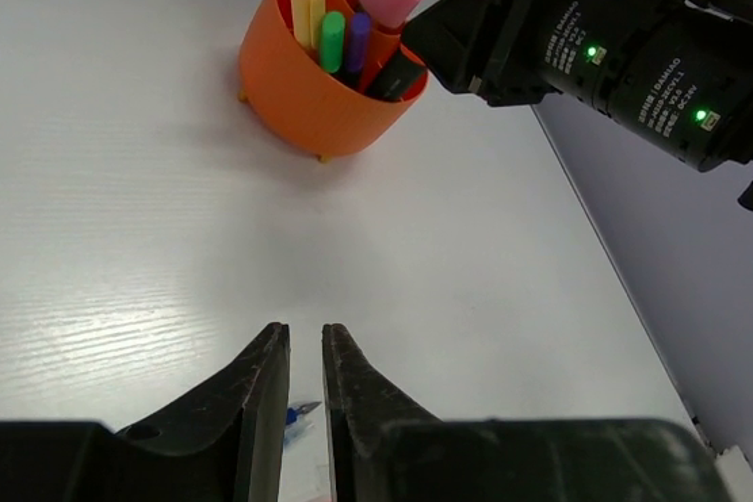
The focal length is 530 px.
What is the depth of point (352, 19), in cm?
37.3
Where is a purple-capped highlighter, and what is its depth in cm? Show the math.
Pixel: (362, 23)
Endpoints: (350, 85), (362, 12)
Size in the image = √((362 − 350)² + (85 − 12)²) = 74 px
True size ≈ 5.4 cm
Distance from the camera = focal length × true size ÷ size in the image = 530 × 5.4 ÷ 74 = 38.7 cm
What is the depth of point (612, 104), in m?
0.248
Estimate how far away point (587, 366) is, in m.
0.556
